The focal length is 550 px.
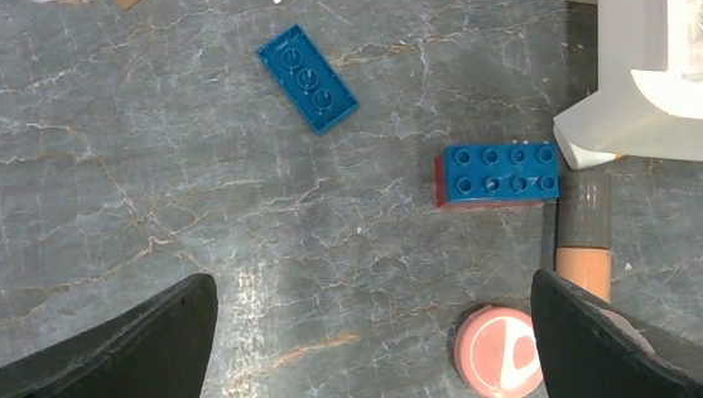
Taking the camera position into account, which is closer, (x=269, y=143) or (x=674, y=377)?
(x=674, y=377)

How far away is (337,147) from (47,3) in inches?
7.90

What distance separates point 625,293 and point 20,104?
0.393 metres

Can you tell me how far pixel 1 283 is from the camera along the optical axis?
325 mm

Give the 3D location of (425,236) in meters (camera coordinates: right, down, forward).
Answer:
(0.047, 0.024, 0.338)

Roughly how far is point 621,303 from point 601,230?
0.057 metres

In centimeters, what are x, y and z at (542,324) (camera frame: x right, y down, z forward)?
(4.9, 3.2, 13.5)

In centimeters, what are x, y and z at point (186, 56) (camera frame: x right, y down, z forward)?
(-10.3, -8.9, 34.8)

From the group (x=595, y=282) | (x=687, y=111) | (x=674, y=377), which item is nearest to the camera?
(x=674, y=377)

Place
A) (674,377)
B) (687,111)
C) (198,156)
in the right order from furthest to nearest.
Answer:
(198,156)
(687,111)
(674,377)

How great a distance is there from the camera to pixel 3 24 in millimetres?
346

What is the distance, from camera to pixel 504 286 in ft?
1.100

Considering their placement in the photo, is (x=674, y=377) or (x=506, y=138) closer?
(x=674, y=377)

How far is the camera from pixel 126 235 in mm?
331

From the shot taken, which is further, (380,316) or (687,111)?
(380,316)

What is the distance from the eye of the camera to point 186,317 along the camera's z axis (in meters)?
0.125

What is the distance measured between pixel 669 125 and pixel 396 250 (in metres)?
0.169

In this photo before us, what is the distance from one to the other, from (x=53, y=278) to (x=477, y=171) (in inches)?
10.04

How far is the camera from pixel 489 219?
1.118 ft

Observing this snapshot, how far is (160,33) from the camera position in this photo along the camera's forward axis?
349 mm

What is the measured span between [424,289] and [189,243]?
145 millimetres

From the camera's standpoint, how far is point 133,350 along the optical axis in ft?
0.322

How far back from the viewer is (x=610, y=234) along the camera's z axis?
320 millimetres
